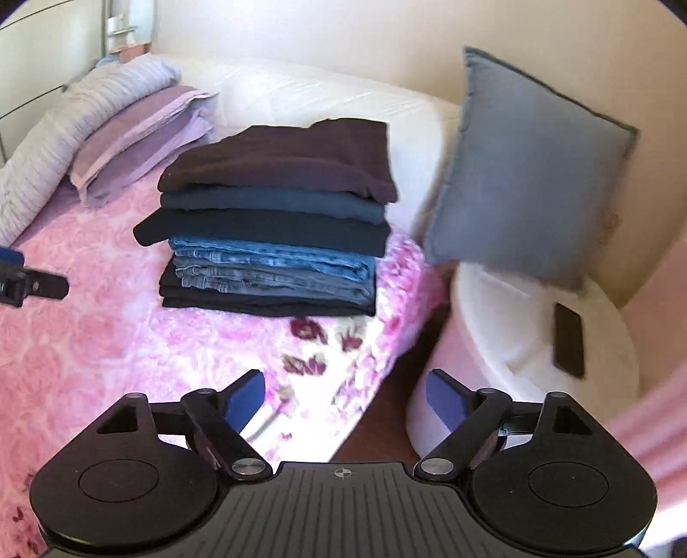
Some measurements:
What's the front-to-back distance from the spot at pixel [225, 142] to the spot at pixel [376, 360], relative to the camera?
About 10.6 cm.
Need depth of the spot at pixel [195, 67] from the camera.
About 69.6 cm.
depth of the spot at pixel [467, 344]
About 53.2 cm.
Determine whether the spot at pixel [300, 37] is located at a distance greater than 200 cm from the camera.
No.
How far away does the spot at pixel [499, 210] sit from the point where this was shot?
About 55.1 cm.
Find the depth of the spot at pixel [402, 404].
About 91.8 cm.
